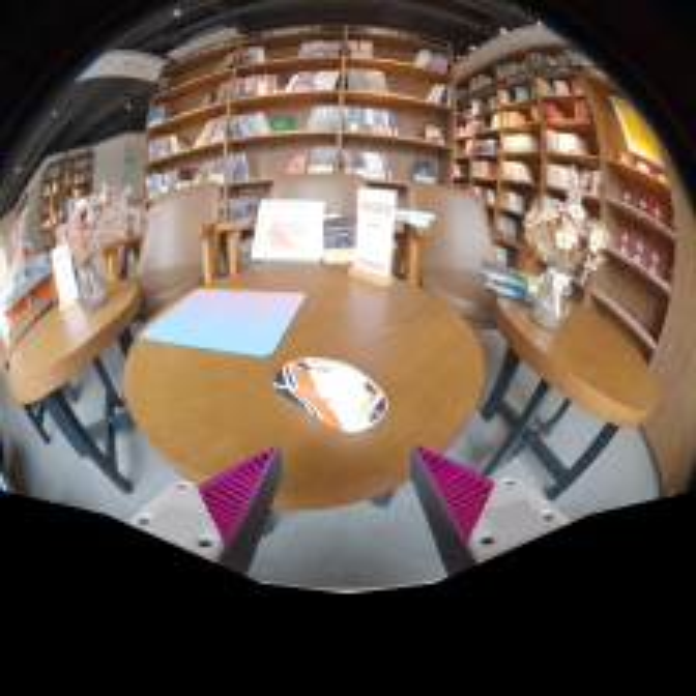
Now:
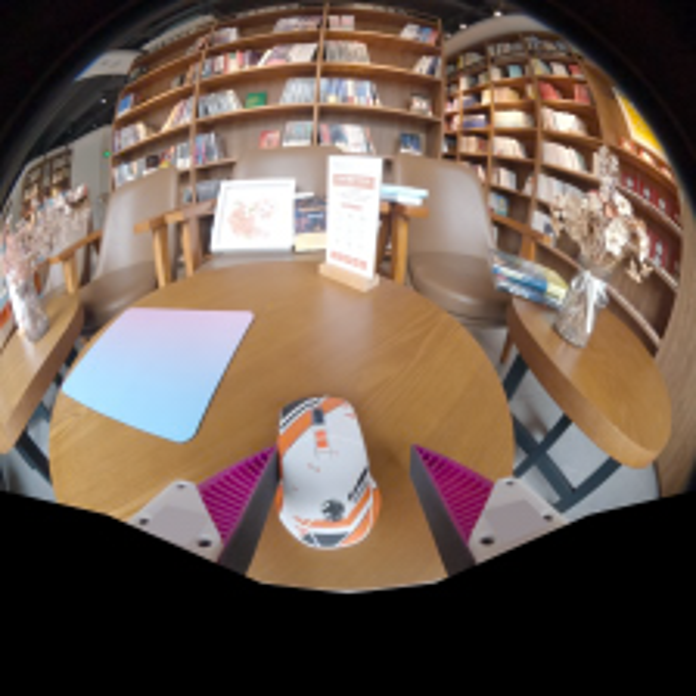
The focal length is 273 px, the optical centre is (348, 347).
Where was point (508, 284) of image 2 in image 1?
[494, 286]
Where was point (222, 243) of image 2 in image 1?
[261, 253]
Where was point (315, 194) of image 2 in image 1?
[341, 215]
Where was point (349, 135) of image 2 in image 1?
[369, 162]
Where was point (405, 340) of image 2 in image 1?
[410, 313]
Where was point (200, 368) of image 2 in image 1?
[271, 321]
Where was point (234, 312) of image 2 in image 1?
[290, 293]
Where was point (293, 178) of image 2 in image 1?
[323, 201]
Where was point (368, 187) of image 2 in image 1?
[386, 212]
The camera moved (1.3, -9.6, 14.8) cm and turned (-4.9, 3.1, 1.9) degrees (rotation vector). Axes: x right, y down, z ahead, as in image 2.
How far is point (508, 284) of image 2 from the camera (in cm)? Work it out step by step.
In image 1: (494, 286)
Lens distortion: too large to triangulate
Depth by eye ≈ 47.8 cm
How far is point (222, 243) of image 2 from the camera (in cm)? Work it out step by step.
In image 1: (261, 253)
Lens distortion: too large to triangulate
Depth by eye ≈ 81.9 cm
